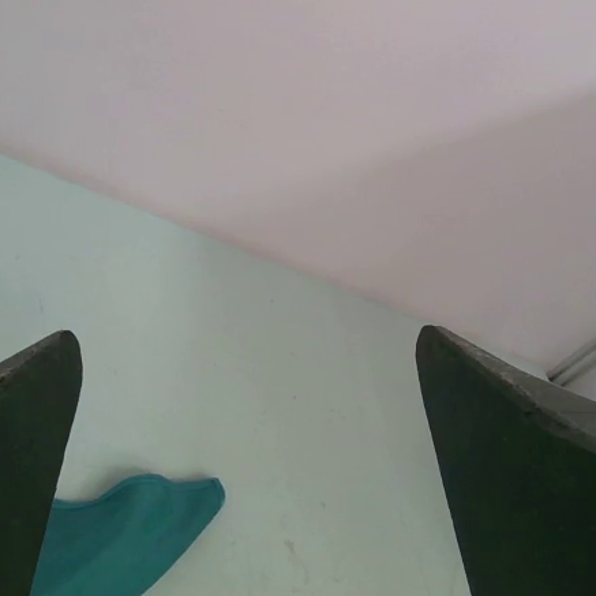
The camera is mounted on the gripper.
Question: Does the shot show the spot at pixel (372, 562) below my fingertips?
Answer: Yes.

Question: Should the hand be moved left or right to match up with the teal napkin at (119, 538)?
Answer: The teal napkin at (119, 538)? left.

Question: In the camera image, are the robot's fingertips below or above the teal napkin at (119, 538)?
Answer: In the camera image, the robot's fingertips are above the teal napkin at (119, 538).

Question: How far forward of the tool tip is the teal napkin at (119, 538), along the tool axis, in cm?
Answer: 5.5 centimeters from the fingertips.

